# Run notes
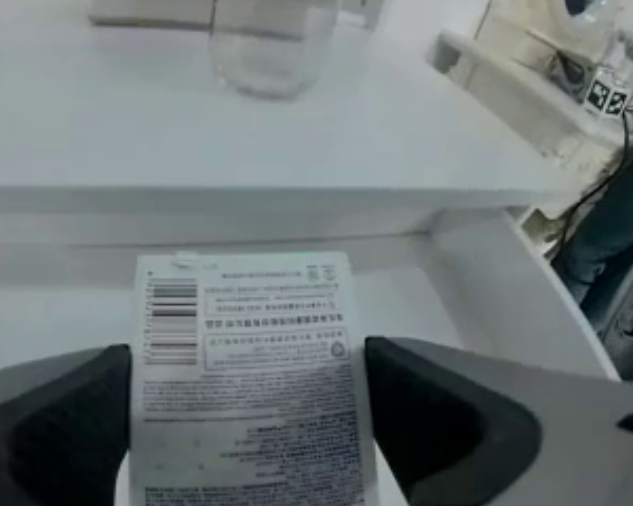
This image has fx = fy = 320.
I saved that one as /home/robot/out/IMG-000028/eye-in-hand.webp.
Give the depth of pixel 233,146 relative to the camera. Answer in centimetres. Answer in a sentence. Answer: The camera is separated from pixel 233,146 by 13.6 centimetres.
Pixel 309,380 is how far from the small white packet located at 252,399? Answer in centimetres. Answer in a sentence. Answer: Pixel 309,380 lies at a distance from the small white packet located at 252,399 of about 1.9 centimetres.
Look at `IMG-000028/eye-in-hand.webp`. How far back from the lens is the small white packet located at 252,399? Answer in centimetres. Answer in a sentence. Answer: The small white packet located at 252,399 has a depth from the camera of 9.8 centimetres.
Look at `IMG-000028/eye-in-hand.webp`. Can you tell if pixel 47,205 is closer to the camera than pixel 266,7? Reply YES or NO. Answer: YES
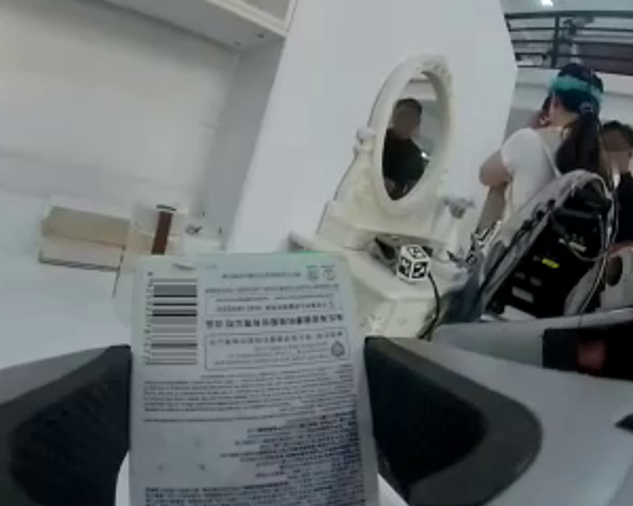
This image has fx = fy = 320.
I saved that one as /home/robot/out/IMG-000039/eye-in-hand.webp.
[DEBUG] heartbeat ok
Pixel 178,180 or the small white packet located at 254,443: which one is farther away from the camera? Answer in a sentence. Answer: Between the small white packet located at 254,443 and pixel 178,180, the one that lies farther from the camera is pixel 178,180.
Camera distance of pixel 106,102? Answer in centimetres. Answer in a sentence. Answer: Pixel 106,102 sits 58.3 centimetres from the camera.
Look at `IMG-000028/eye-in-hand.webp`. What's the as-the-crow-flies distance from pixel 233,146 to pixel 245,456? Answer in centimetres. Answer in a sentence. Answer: The direct distance between pixel 233,146 and pixel 245,456 works out to 12.3 centimetres.
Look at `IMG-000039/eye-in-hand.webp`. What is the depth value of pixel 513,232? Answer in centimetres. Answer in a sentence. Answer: Pixel 513,232 appears at a camera distance of 92.3 centimetres.
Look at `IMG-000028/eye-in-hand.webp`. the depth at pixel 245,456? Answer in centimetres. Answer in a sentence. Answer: Seen from the camera, pixel 245,456 lies at a depth of 9.3 centimetres.
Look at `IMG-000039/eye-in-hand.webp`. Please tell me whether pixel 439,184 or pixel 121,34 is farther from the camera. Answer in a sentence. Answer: When pixel 439,184 and pixel 121,34 are compared by camera distance, the farther is pixel 439,184.
